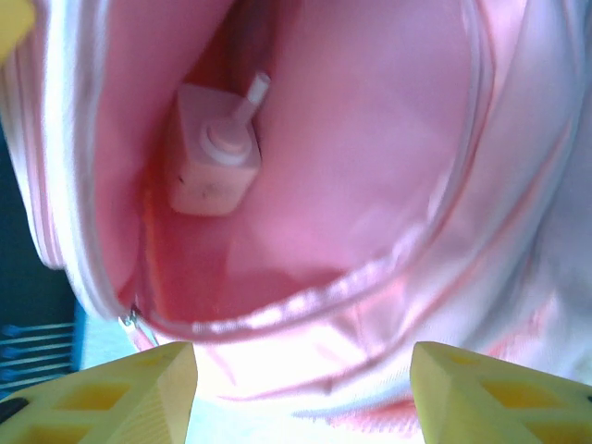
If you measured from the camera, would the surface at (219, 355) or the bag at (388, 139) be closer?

the bag at (388, 139)

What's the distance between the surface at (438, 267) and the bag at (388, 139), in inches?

2.3in

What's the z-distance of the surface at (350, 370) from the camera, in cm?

15.4cm

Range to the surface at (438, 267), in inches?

5.4in

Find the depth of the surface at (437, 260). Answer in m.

0.138m

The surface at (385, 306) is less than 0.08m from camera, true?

no

